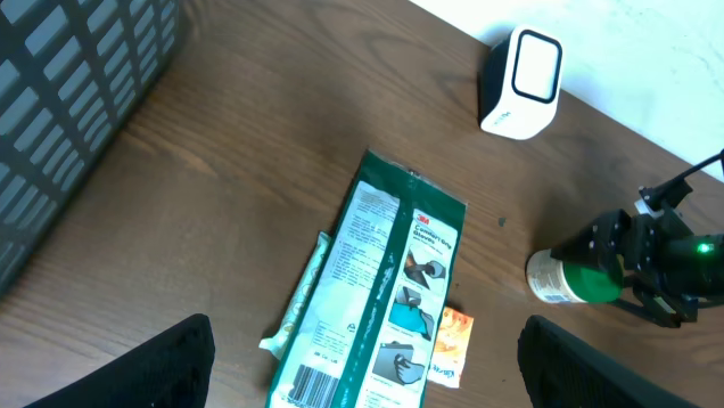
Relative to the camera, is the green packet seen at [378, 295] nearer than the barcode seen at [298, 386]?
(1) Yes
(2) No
2
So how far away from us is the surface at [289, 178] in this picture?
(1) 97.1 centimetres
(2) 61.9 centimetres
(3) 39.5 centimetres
3
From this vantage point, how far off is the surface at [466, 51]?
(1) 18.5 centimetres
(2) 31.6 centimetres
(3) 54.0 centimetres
3
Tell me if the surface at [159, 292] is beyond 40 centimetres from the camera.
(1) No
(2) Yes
1
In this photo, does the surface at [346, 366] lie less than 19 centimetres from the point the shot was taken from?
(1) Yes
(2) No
2
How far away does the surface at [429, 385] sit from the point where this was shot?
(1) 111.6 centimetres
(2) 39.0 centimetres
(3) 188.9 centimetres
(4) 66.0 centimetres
2
